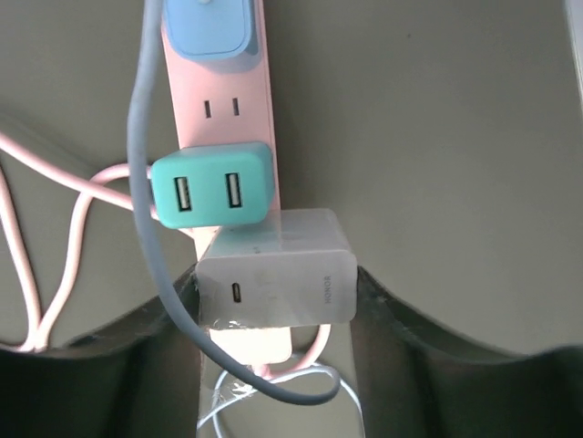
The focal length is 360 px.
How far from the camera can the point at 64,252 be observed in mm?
227

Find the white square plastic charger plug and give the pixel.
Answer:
(273, 260)

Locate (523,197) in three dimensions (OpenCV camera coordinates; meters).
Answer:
(0.129, -0.014, 0.196)

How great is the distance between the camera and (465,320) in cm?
22.5

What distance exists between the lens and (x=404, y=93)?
7.17 inches

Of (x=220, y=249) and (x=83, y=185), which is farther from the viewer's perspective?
(x=83, y=185)

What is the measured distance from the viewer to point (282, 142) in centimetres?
19.4

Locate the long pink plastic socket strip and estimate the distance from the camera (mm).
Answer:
(228, 109), 159 mm

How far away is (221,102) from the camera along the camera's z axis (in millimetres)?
158

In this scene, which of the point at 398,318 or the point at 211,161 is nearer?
the point at 398,318

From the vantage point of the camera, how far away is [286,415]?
262mm

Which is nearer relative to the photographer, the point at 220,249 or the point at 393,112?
the point at 220,249

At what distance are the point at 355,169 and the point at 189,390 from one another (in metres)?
0.137

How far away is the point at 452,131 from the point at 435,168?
20mm

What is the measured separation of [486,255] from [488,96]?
0.090 m

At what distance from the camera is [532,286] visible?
21.4 cm

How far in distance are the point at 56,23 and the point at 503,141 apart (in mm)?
241

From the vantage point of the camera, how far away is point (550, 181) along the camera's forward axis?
193mm

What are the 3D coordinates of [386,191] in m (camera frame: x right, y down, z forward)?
(0.053, -0.017, 0.200)
